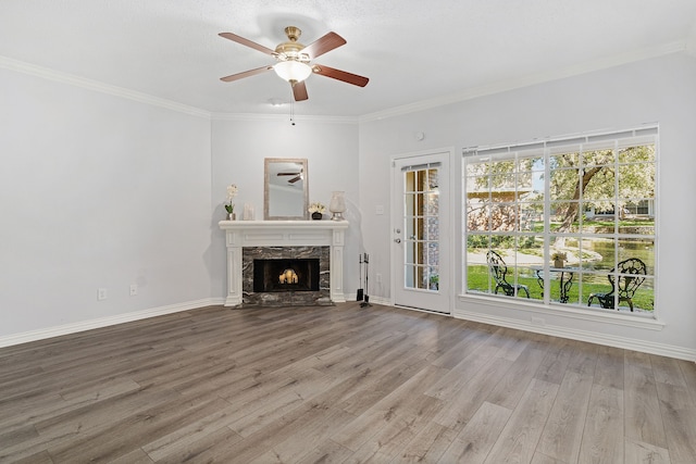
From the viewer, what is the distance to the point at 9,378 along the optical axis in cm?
259

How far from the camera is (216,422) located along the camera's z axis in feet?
6.53

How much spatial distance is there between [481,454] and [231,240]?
13.1ft

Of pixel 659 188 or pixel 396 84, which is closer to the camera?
pixel 659 188

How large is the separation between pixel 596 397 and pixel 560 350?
890 millimetres

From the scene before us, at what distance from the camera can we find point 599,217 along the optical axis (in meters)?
3.47

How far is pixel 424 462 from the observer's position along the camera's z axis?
166cm

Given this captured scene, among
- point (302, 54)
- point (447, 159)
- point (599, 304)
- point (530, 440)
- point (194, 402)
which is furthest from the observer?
point (447, 159)

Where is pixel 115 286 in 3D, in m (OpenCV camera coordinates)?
(-2.75, 0.64, 4.03)

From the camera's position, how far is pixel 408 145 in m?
4.69

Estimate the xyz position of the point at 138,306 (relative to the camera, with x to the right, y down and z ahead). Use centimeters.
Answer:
(-260, 93, 423)

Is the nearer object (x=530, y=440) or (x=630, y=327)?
(x=530, y=440)

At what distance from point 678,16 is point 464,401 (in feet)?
10.8

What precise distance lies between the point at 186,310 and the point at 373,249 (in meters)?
2.72

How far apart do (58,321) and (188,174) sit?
2235 millimetres

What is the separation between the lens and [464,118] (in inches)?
165

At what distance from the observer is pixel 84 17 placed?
2633 millimetres

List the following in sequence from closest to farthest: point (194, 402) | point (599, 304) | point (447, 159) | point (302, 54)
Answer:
point (194, 402) → point (302, 54) → point (599, 304) → point (447, 159)

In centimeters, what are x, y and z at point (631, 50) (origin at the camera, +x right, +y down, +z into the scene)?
(259, -166, 312)

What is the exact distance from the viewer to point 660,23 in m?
2.70

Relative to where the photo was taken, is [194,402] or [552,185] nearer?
[194,402]

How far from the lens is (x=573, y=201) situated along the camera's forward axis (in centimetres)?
353

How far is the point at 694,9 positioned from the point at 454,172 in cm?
232
